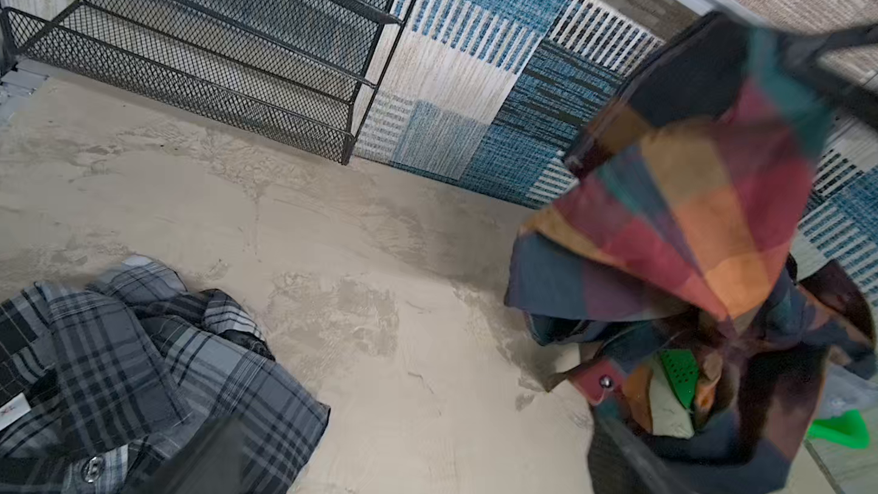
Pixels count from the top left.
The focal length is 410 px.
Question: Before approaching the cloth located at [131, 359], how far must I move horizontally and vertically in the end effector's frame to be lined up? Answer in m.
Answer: 0.187 m left, 0.122 m down

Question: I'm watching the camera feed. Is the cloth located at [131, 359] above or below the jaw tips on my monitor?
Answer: above

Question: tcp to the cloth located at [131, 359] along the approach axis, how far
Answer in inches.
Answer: 5.7 in

